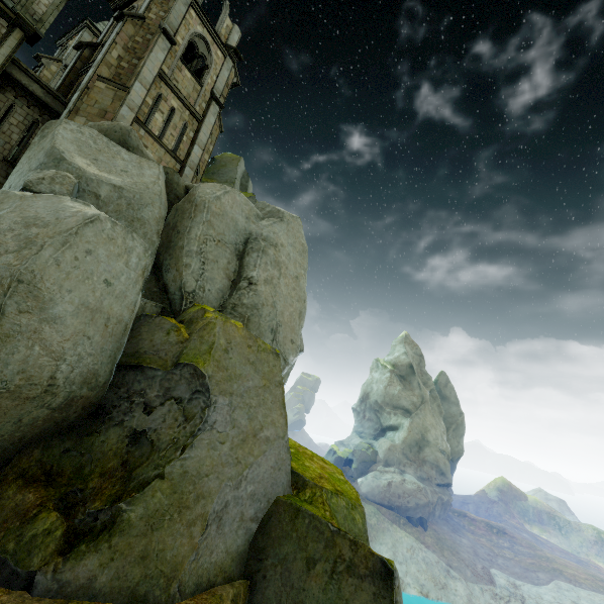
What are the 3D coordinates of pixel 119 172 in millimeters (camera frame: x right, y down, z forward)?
(-6769, -4828, 11831)

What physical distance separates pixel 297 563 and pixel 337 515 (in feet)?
6.77

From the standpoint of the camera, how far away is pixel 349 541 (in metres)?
8.44

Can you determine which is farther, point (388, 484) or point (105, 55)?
point (388, 484)

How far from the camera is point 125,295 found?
895 cm

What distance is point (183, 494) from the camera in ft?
24.6

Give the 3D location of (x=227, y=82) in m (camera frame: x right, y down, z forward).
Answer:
(-5.46, -16.11, 23.29)

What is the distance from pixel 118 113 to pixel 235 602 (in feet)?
62.1

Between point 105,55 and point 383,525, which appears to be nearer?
point 105,55

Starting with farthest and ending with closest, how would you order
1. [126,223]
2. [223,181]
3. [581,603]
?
[581,603], [223,181], [126,223]

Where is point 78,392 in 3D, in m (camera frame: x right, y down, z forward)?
(-5.50, 2.21, 7.94)

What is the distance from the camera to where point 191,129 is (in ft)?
64.4

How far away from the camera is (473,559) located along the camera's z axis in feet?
124

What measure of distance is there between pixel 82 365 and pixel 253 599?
6751 millimetres

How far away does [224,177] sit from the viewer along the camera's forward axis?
917 inches

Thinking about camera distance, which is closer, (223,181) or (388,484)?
(223,181)

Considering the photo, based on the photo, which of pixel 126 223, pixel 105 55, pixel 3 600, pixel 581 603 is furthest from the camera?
pixel 581 603

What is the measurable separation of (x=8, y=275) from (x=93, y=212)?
7.79 ft

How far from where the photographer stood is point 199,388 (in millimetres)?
8936

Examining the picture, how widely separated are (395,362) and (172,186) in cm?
5370

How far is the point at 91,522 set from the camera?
22.0ft

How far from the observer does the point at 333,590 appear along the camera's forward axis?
7.67 meters

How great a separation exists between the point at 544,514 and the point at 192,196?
255 feet
